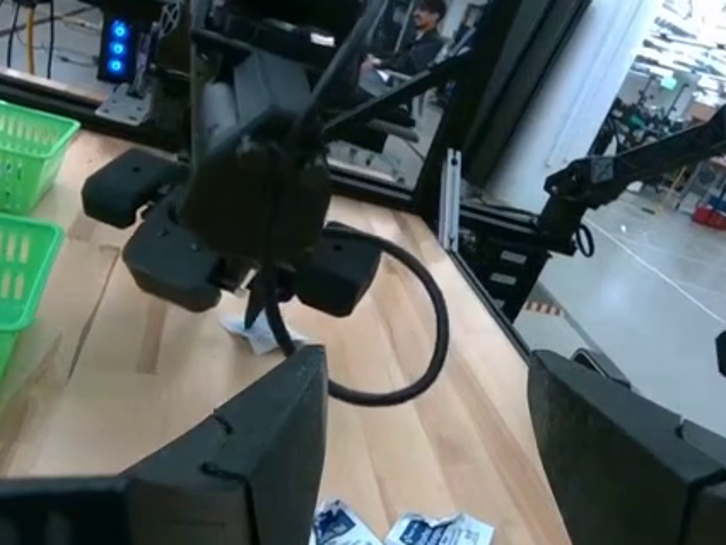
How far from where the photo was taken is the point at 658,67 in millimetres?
3180

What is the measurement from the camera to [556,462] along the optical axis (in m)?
0.09

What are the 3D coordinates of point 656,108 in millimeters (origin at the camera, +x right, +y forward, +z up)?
(1773, 3247, 988)

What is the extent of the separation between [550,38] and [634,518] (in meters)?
3.80

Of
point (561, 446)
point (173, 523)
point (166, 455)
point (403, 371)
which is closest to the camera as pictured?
point (173, 523)

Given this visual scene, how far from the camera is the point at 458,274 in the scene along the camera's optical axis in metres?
0.65

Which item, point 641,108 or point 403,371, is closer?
point 403,371

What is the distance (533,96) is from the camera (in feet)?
11.62

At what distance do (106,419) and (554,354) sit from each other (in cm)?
26.8

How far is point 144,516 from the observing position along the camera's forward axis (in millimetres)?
40

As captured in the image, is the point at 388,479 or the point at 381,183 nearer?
the point at 388,479

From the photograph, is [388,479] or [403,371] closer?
[388,479]

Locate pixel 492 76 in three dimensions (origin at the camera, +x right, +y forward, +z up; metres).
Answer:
(0.177, 0.745, 0.267)

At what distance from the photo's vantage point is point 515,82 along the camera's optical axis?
3.50 meters

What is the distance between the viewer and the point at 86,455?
0.900 feet

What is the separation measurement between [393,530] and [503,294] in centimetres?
63.0

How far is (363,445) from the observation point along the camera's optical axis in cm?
34.5

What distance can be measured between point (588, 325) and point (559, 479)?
8.528 feet

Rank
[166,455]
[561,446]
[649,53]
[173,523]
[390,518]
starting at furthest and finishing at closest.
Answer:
[649,53]
[390,518]
[561,446]
[166,455]
[173,523]

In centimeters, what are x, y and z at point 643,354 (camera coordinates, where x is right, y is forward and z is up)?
(123.6, 237.7, -36.1)

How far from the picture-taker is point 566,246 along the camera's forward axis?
0.90 m
